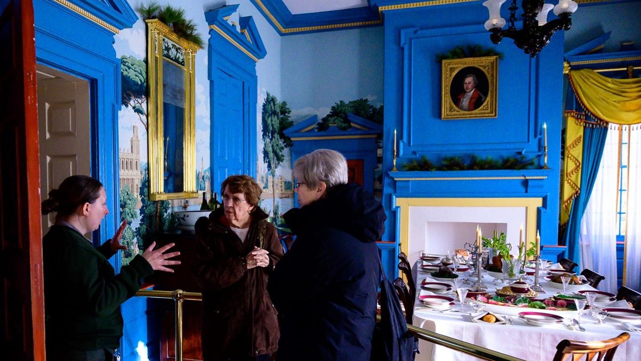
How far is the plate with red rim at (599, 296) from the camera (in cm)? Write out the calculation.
Edge pixels: (578, 292), (615, 296)
Physical span ≈ 27.7 cm
Span in the image = √((615 − 578)² + (296 − 292)²) = 37 px
Focal length ≈ 400 px
Depth = focal length × physical span ÷ span in the image = 400 × 27.7 ÷ 37 = 299.5 cm
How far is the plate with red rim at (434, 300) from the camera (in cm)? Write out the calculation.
Edge pixels: (419, 301), (454, 301)
Physical span ≈ 24.9 cm
Span in the image = 454 − 419 = 35 px
Depth = focal length × physical span ÷ span in the image = 400 × 24.9 ÷ 35 = 284.6 cm
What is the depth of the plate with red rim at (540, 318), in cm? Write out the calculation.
Edge pixels: (518, 317), (562, 320)
Physical span ≈ 27.0 cm
Span in the image = √((562 − 518)² + (320 − 317)²) = 44 px
Depth = focal length × physical span ÷ span in the image = 400 × 27.0 ÷ 44 = 245.5 cm
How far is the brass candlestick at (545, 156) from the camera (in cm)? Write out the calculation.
Edge pixels: (545, 144), (545, 168)
Physical span ≈ 33.0 cm
Span in the image = 168 − 144 = 24 px
Depth = focal length × physical span ÷ span in the image = 400 × 33.0 ÷ 24 = 550.0 cm
